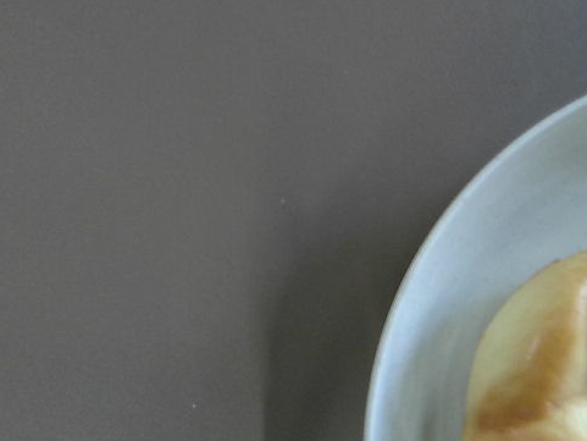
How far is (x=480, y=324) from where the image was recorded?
0.16 m

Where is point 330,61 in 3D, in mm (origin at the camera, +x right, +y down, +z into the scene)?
(11, -48, 170)

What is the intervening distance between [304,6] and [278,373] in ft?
0.36

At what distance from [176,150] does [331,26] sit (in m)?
0.06

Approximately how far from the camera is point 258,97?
0.17 metres

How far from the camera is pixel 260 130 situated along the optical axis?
0.555 ft

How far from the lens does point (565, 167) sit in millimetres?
155

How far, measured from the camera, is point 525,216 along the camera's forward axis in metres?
0.16

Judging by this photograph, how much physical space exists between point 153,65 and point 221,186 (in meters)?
0.04

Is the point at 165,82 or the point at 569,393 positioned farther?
the point at 165,82

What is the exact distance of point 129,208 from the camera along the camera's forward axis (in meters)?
0.17

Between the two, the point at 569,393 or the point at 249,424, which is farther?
the point at 249,424

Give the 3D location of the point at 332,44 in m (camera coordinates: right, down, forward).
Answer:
(0.012, -0.053, 0.170)

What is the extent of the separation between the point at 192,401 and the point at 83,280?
48mm

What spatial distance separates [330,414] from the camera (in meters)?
0.17

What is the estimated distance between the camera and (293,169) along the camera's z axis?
0.555 ft

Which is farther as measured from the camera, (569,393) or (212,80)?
(212,80)

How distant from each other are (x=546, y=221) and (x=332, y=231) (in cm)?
6.0

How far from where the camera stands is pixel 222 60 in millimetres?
169

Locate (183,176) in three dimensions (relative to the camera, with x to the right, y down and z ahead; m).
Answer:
(-0.033, -0.013, 0.169)

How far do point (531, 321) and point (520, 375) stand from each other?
1.3cm
